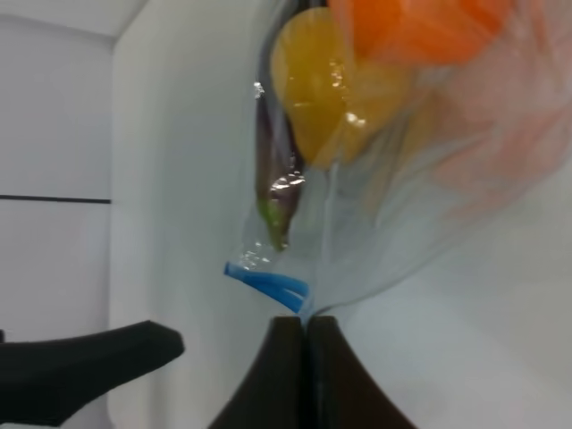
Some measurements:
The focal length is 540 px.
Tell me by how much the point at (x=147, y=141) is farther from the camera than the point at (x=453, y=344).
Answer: roughly 0.389 m
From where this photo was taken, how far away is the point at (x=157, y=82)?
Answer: roughly 0.620 m
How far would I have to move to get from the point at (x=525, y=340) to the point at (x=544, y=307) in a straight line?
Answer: roughly 0.018 m
